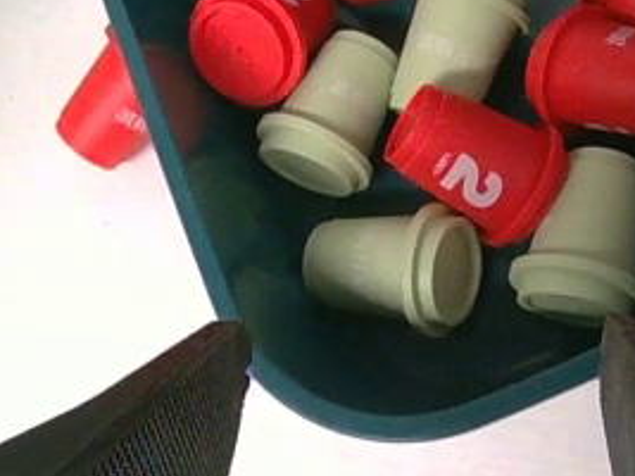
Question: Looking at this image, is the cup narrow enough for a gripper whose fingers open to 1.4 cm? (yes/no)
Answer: No.

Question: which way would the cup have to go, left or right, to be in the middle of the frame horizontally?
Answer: Left.

